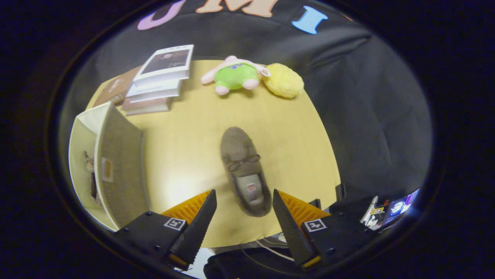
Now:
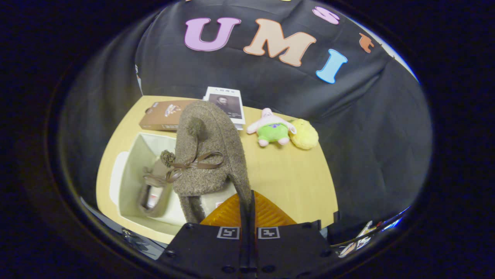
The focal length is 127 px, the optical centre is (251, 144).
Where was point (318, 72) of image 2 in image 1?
[294, 22]
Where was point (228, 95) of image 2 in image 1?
[177, 50]
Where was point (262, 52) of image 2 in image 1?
[219, 8]
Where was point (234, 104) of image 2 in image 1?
[180, 56]
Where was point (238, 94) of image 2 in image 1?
[190, 47]
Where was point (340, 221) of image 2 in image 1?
[344, 196]
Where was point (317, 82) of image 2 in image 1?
[296, 32]
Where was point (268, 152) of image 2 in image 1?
[233, 104]
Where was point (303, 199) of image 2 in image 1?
[290, 169]
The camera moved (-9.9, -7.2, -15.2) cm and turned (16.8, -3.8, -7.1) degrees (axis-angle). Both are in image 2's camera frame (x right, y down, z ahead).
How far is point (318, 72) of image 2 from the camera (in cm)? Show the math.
Same point in image 1: (294, 22)
Lens distortion: too large to triangulate
Depth ≈ 63.4 cm
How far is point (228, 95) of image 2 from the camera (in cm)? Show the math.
Same point in image 1: (177, 50)
Lens distortion: too large to triangulate
Depth ≈ 57.8 cm
